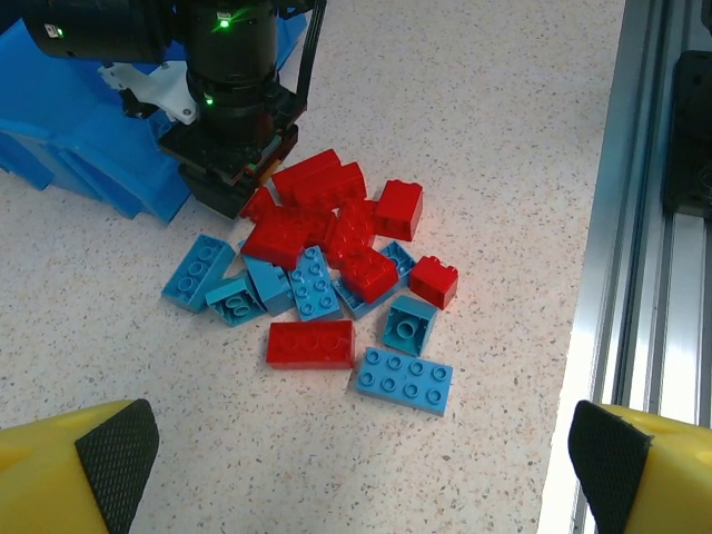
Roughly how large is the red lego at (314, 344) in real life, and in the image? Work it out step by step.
Real size ≈ 6.5 cm
Edge pixels: (268, 344), (354, 344)
Size in pixels = 354 - 268 = 86 px
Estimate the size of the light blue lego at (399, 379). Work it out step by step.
Real size ≈ 6.4 cm
Edge pixels: (359, 369), (449, 392)
Size in pixels = √((449 - 359)² + (392 - 369)²) = 93 px
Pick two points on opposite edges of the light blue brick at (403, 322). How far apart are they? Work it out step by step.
Real size ≈ 3.4 cm
Edge pixels: (387, 317), (429, 332)
Size in pixels = √((429 - 387)² + (332 - 317)²) = 45 px
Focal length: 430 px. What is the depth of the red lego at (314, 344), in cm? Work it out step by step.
Depth = focal length × real size / size in pixels = 430 × 6.5 / 86 = 32.5 cm
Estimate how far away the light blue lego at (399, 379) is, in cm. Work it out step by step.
Depth = focal length × real size / size in pixels = 430 × 6.4 / 93 = 29.6 cm
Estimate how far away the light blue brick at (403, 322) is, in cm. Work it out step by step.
Depth = focal length × real size / size in pixels = 430 × 3.4 / 45 = 32.5 cm
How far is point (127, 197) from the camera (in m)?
0.409
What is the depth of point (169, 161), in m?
0.392
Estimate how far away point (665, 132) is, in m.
0.398
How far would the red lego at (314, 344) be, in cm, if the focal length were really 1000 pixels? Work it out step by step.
Depth = focal length × real size / size in pixels = 1000 × 6.5 / 86 = 75.6 cm
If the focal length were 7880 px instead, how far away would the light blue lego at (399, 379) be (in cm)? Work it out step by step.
Depth = focal length × real size / size in pixels = 7880 × 6.4 / 93 = 542.3 cm
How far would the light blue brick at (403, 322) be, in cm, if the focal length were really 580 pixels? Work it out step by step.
Depth = focal length × real size / size in pixels = 580 × 3.4 / 45 = 43.8 cm
